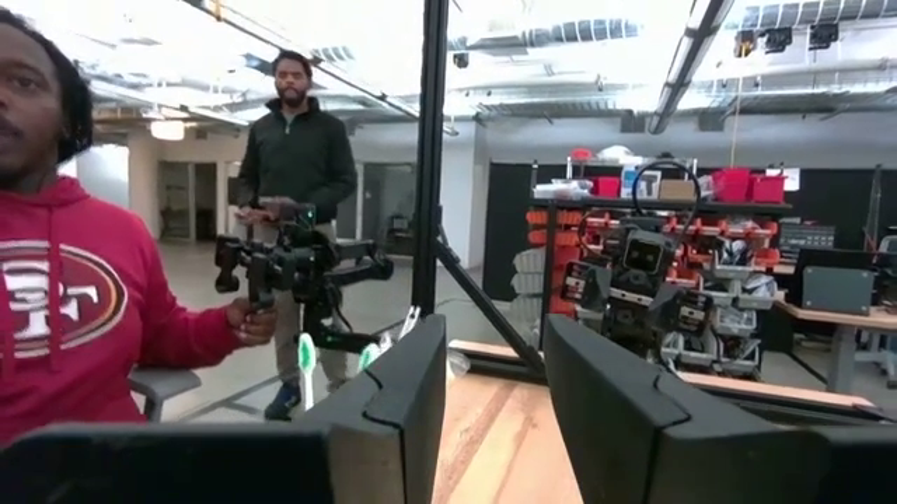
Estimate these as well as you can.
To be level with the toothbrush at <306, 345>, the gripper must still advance 24.7 cm.
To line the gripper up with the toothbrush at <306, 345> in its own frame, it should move 13.7 cm left and 15.8 cm down.
